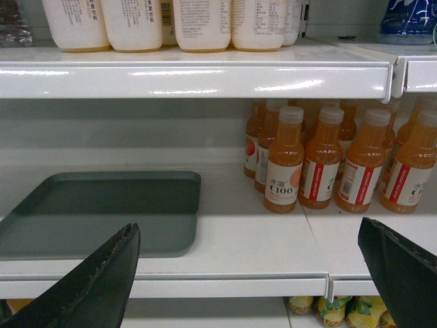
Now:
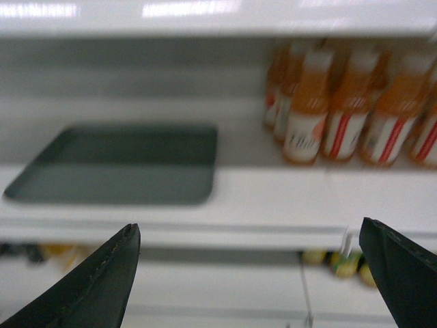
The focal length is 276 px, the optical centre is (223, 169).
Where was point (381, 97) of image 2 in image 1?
[350, 146]
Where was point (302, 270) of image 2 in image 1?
[289, 321]
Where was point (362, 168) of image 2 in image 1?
[339, 212]
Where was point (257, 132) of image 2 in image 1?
[239, 179]
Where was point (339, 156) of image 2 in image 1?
[317, 201]
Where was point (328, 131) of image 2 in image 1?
[305, 178]
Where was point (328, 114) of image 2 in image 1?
[304, 162]
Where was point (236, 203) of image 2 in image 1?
[220, 252]
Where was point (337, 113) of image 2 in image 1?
[312, 162]
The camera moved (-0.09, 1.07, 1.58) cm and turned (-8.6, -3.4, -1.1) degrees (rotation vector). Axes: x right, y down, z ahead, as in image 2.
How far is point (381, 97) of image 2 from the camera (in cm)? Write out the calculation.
In image 1: (350, 146)
Lens distortion: small
Corrected for the turn = (350, 146) rotated by (8.6, 3.4, 1.1) degrees = (375, 105)
Disparity in y = 105 - 97 = 8 px, too small to triangulate
Estimated depth ≈ 45.2 cm
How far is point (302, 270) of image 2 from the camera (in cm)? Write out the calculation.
In image 1: (289, 321)
Lens distortion: small
Corrected for the turn = (289, 321) rotated by (8.6, 3.4, 1.1) degrees = (299, 274)
Disparity in y = 274 - 270 = 4 px, too small to triangulate
Estimated depth ≈ 64.4 cm
